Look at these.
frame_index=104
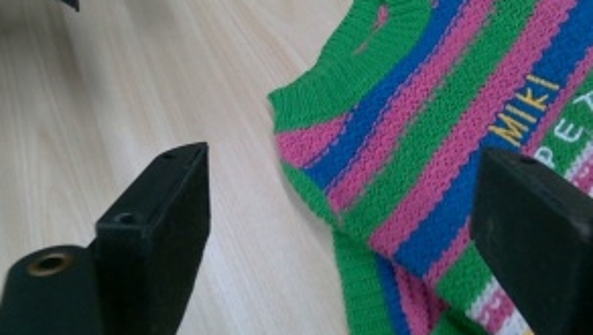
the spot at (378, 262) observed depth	0.191 m
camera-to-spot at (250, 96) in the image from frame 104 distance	0.242 m
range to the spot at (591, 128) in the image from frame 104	0.169 m
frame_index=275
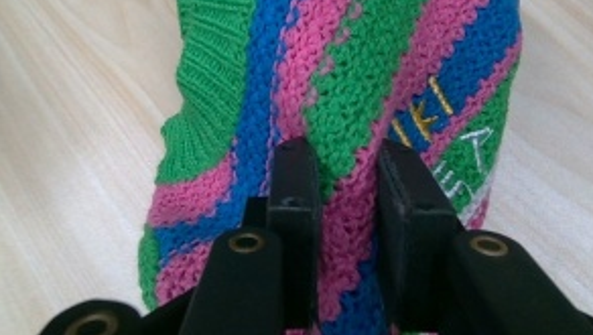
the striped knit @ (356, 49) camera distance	0.092 m
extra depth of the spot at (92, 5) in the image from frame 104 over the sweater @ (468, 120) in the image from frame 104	0.113 m
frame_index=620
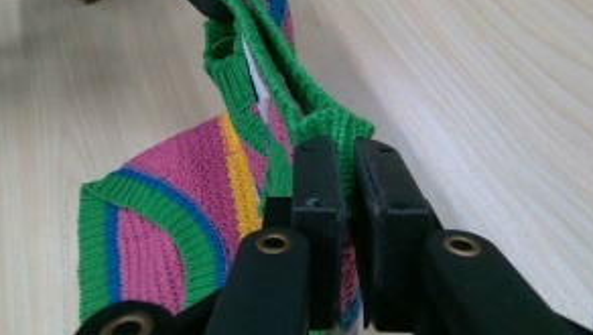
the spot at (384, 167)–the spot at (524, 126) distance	0.186 m
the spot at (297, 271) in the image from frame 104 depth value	0.203 m
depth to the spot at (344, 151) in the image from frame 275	0.091 m
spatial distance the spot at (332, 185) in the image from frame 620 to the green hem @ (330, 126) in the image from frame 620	0.033 m
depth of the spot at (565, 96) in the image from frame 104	0.177 m
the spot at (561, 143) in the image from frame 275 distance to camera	0.183 m
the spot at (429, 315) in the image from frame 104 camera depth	0.179 m
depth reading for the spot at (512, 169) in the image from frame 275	0.184 m
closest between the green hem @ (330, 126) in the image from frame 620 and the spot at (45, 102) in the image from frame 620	the green hem @ (330, 126) in the image from frame 620
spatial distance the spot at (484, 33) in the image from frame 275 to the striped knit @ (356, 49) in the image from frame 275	0.040 m
